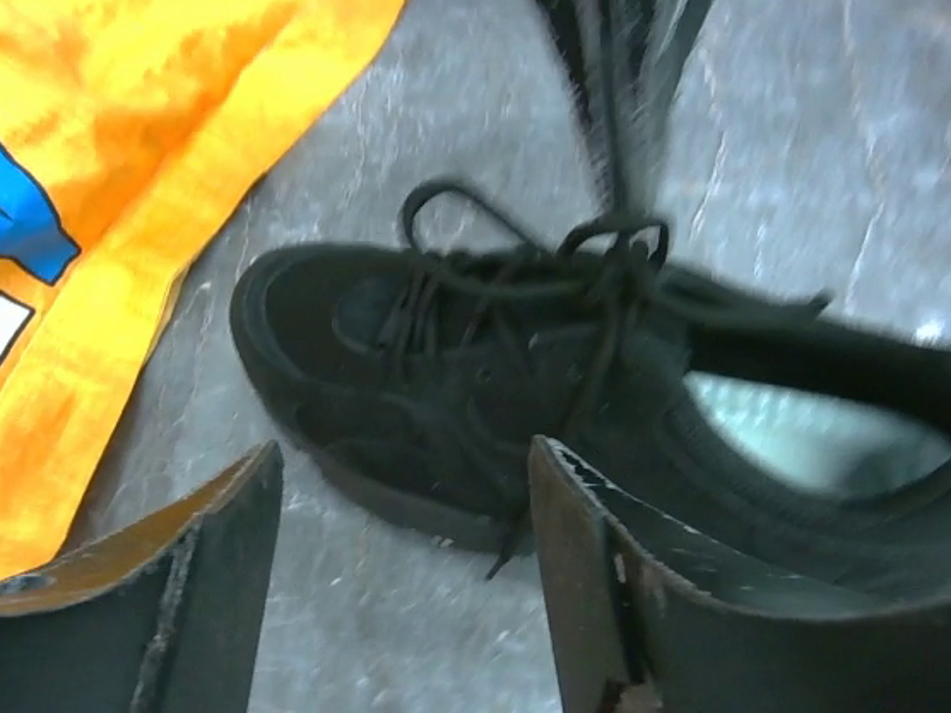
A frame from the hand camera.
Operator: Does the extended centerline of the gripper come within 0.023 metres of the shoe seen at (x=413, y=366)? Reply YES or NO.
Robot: NO.
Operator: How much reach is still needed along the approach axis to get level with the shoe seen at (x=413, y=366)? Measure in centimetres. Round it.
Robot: 6
